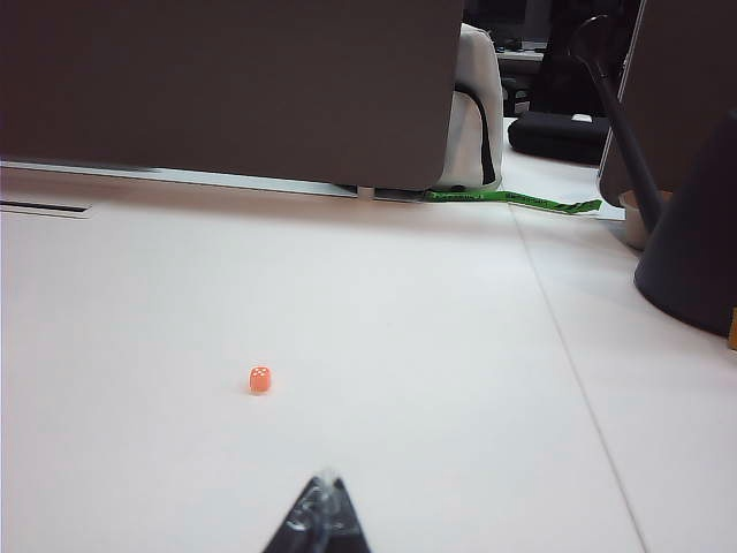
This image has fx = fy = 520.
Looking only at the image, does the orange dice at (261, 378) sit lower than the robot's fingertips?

no

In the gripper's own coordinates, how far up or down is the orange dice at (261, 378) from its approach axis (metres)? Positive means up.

-0.161

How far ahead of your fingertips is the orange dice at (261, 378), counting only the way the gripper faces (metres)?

0.199

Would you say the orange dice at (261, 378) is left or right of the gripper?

left

